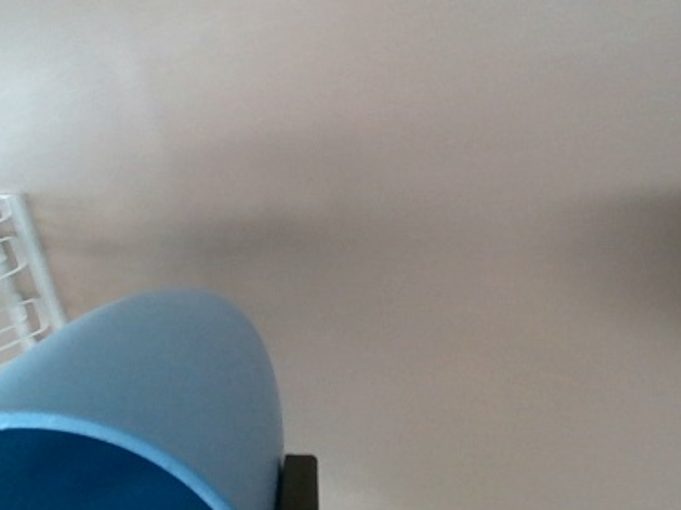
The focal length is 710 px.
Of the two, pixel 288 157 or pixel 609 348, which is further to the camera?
pixel 288 157

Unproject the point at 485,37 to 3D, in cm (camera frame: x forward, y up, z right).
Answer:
(38.0, 11.8, 7.8)

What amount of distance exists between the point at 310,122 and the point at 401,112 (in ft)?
0.267

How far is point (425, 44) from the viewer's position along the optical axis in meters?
0.407

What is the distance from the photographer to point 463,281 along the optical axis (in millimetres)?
453

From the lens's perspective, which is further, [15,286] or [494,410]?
[15,286]

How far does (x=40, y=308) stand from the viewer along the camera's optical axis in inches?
37.68

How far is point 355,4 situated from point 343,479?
0.404m

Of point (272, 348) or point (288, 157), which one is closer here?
point (288, 157)

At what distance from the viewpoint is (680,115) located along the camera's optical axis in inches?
12.98

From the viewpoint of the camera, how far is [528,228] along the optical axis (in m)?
0.407

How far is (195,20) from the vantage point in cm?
53.4

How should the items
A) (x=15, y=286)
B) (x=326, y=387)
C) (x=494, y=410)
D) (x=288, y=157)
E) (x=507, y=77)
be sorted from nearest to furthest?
1. (x=507, y=77)
2. (x=494, y=410)
3. (x=288, y=157)
4. (x=326, y=387)
5. (x=15, y=286)

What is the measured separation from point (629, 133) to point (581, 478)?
0.224 m

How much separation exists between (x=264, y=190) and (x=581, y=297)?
0.848 ft

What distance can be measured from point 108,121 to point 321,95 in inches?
11.31

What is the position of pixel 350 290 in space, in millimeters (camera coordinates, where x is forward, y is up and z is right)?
(528, -26, 7)

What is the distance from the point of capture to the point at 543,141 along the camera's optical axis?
1.249 ft

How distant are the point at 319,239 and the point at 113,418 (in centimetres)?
41.6

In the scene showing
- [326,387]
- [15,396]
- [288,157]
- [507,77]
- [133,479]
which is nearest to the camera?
[15,396]

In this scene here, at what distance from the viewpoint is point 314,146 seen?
0.498 metres

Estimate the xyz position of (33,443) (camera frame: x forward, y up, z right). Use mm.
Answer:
(182, -49, -80)

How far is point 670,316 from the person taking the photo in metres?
0.369
